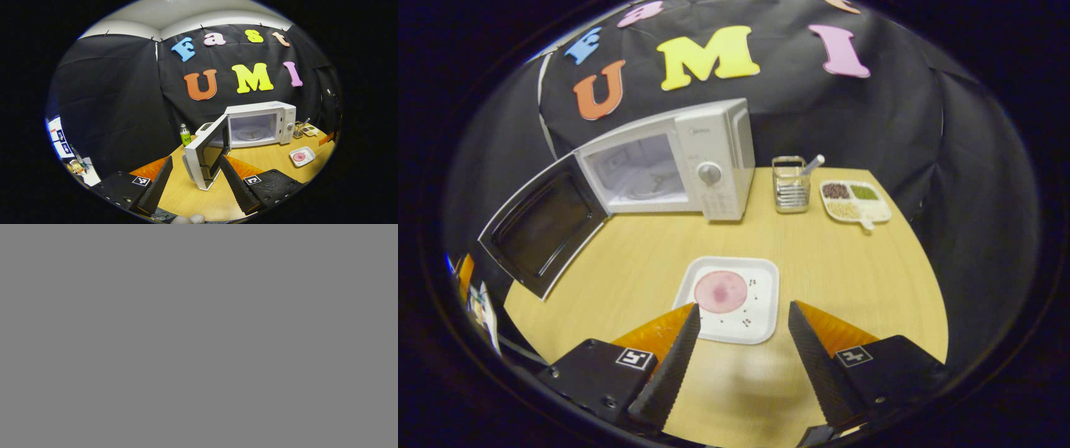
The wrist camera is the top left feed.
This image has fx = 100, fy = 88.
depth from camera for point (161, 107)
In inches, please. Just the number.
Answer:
35.0
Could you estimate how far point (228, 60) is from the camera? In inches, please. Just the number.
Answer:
28.9
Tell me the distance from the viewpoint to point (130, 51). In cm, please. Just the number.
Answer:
62.0
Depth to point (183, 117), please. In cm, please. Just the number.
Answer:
93.3
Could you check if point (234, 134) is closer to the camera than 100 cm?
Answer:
yes
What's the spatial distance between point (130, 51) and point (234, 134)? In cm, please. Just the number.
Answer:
124.7
